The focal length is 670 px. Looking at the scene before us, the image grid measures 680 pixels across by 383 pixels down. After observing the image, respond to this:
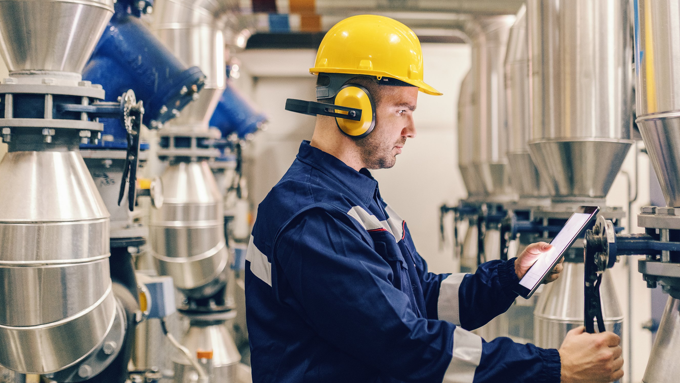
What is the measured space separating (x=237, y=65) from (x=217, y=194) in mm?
1521

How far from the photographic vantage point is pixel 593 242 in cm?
138

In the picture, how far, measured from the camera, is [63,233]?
1.66 meters

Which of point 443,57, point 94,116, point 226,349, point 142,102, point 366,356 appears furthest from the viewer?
point 443,57

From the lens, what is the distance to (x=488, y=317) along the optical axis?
1646 mm

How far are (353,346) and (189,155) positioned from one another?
7.80 feet

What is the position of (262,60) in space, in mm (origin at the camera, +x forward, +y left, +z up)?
(7310, 844, 1428)

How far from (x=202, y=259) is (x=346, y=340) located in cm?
225

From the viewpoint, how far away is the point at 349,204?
1416 millimetres

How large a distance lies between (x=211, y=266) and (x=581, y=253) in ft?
6.36

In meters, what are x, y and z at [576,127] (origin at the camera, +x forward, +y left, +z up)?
(2.11, -0.76, 0.21)

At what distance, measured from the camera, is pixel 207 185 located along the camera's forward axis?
11.4 feet

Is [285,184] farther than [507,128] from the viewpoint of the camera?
No

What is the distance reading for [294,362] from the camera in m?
1.38

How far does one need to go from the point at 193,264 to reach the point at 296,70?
4271mm

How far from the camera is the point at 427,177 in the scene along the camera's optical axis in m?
7.10

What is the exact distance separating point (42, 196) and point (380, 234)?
853mm

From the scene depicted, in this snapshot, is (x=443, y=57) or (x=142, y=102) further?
(x=443, y=57)

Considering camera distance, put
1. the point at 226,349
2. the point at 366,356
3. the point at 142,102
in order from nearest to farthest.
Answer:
the point at 366,356, the point at 142,102, the point at 226,349

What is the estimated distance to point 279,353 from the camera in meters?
1.40

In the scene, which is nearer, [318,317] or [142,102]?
[318,317]

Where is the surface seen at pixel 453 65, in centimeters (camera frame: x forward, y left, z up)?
(709, -122, 135)

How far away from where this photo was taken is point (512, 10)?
4133 mm
